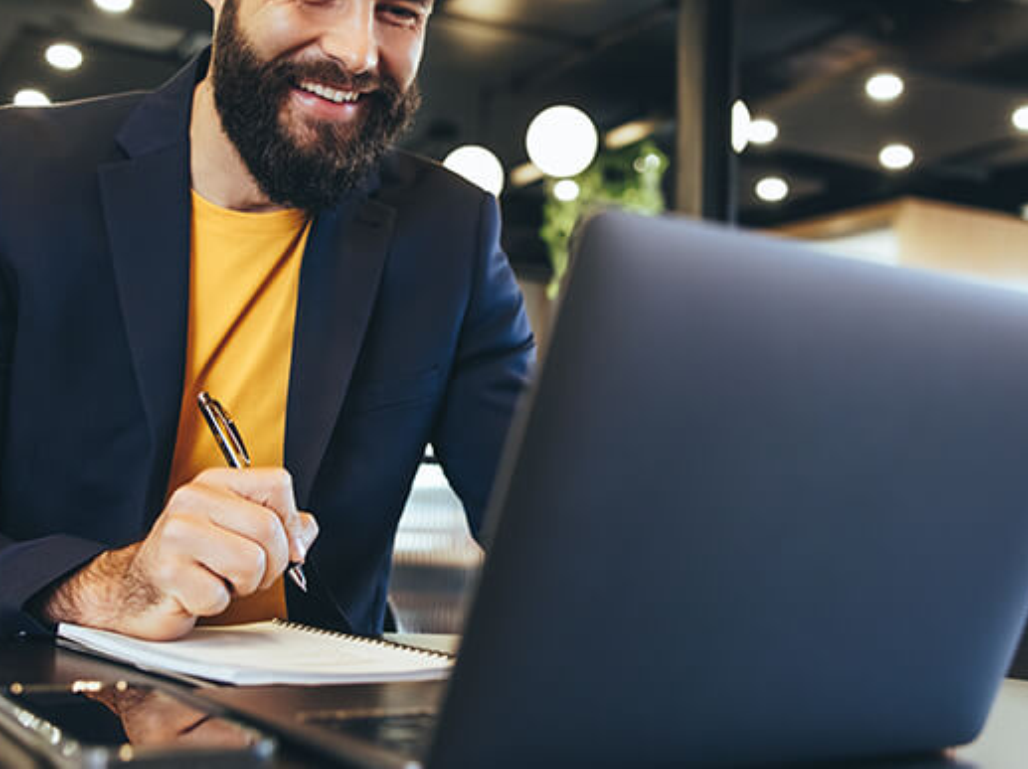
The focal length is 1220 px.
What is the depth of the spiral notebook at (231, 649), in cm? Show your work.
Endpoints: (98, 657), (445, 652)
Real size: about 23.1 cm
Size in the image = sqrt((445 - 98)^2 + (657 - 652)^2) = 347 px
Distance = focal length * real size / size in the image = 1220 * 23.1 / 347 = 81.2 cm
